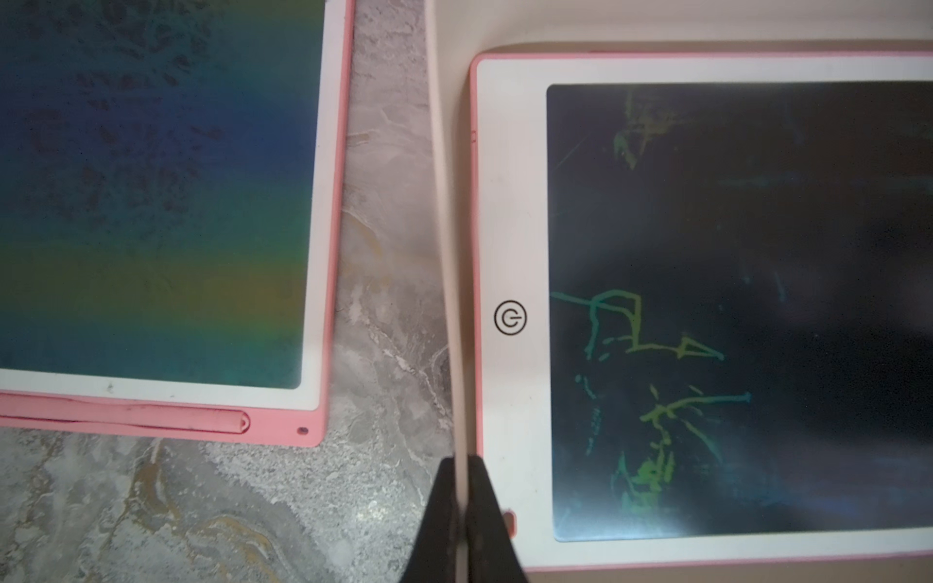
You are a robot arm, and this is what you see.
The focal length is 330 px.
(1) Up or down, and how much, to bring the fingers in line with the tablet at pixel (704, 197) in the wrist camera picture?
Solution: Up by 59mm.
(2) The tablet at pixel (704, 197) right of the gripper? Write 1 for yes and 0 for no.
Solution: 1
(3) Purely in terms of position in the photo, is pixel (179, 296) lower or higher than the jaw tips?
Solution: Higher.
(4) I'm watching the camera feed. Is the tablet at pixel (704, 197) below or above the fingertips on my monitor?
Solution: Above.
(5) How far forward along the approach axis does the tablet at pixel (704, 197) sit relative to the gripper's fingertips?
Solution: 68mm.
